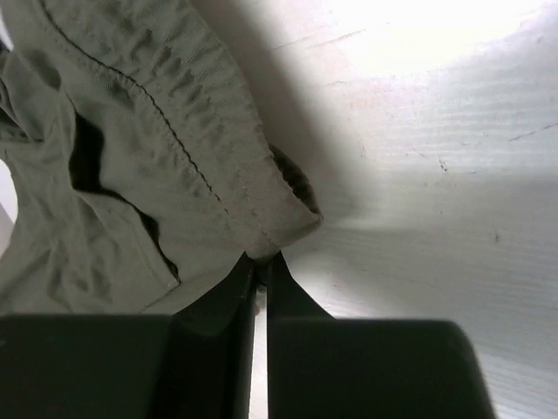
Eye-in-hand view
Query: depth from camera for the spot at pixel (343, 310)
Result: around 6.8 inches
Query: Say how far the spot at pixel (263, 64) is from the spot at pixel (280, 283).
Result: around 3.4 inches
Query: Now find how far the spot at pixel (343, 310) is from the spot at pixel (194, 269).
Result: around 3.5 inches
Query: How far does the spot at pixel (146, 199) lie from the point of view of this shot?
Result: around 8.3 inches
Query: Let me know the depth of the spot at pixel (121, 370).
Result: around 1.2 inches
